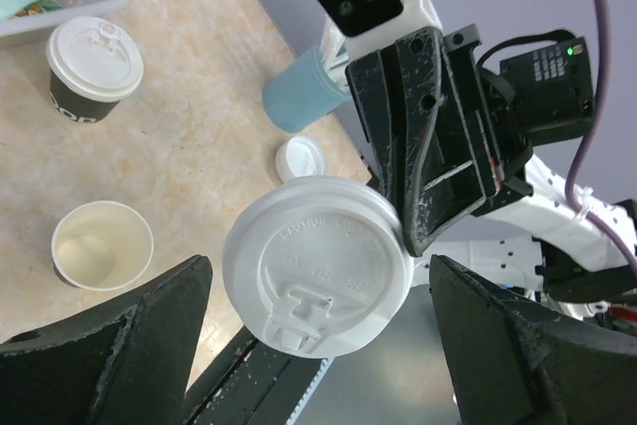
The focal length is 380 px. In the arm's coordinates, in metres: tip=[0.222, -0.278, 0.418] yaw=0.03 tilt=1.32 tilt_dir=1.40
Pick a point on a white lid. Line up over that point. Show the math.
White lid: at (318, 263)
Spot straight below the gripper: (289, 271)
Offset right in the image ≈ 0.010 m
Offset up in the image ≈ 0.003 m
Image right, in the arm's axes = (cos(yaw), sin(yaw)) = (cos(0.03), sin(0.03)) = (1.000, 0.030)
Image up, in the arm's axes = (-sin(yaw), cos(yaw)) = (-0.030, 1.000)
Move = offset right · image right + offset up · image up = 0.010 · (1.000, 0.030) + 0.003 · (-0.030, 1.000) = (0.010, 0.003) m
New position = tip + move = (0.222, -0.278) + (0.010, 0.003) = (0.232, -0.275) m
Distance to move = √(0.010² + 0.003²) = 0.010 m
Lined up before moving (within 0.02 m)? 0.010 < 0.02, so yes
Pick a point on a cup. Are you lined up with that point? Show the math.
Cup: at (102, 238)
Spot straight below the gripper: (289, 271)
Offset right in the image ≈ -0.018 m
Offset up in the image ≈ 0.104 m
Image right, in the arm's axes = (cos(yaw), sin(yaw)) = (cos(0.03), sin(0.03)) = (1.000, 0.030)
Image up, in the arm's axes = (-sin(yaw), cos(yaw)) = (-0.030, 1.000)
Move = offset right · image right + offset up · image up = -0.018 · (1.000, 0.030) + 0.104 · (-0.030, 1.000) = (-0.021, 0.103) m
New position = tip + move = (0.222, -0.278) + (-0.021, 0.103) = (0.201, -0.175) m
Distance to move = √((-0.021)² + 0.103²) = 0.105 m
Lined up (within 0.02 m)? 0.105 ≥ 0.02, so no
